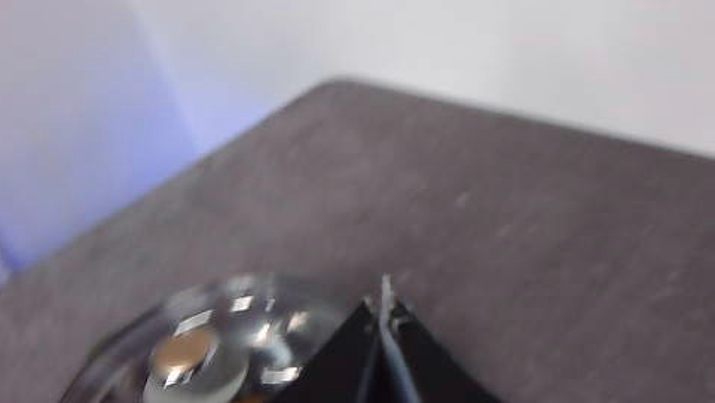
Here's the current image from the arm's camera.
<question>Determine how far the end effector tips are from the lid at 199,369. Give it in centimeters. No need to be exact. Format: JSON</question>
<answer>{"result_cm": 32}</answer>
